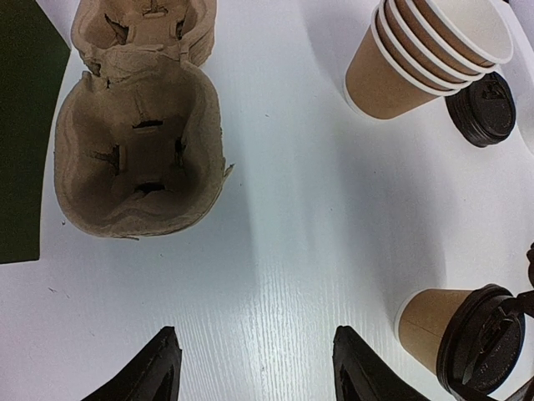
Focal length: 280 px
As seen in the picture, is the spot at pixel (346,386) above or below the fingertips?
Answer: below
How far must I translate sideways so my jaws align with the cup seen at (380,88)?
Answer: 3.7 inches right
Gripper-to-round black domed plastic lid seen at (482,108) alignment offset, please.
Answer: 9.5 inches right; 2.9 inches up
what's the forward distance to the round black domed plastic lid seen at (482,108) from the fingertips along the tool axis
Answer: 7.4 inches
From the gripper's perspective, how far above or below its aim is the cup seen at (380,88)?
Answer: 3.1 inches up
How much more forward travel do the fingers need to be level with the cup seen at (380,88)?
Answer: 5.9 inches
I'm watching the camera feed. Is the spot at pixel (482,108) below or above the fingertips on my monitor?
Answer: above
